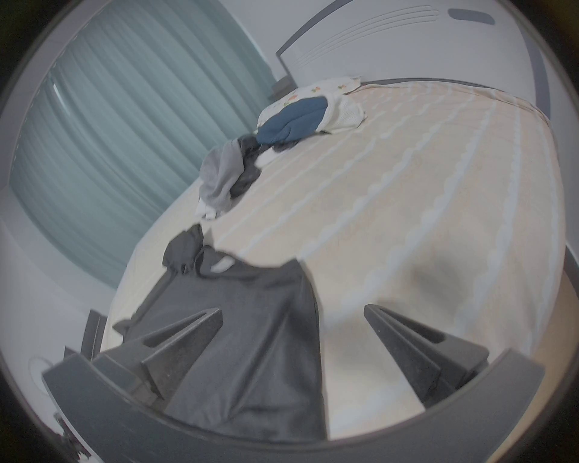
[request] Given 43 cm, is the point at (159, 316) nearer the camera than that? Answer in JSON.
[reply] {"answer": true}
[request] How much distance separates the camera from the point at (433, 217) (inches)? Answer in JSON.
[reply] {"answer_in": 4.8}
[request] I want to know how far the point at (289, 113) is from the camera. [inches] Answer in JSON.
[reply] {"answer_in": 13.8}
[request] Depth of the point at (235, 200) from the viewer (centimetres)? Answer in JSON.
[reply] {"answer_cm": 37.1}
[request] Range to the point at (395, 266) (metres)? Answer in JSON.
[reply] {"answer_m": 0.120}
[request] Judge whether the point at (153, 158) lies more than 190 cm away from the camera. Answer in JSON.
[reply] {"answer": false}
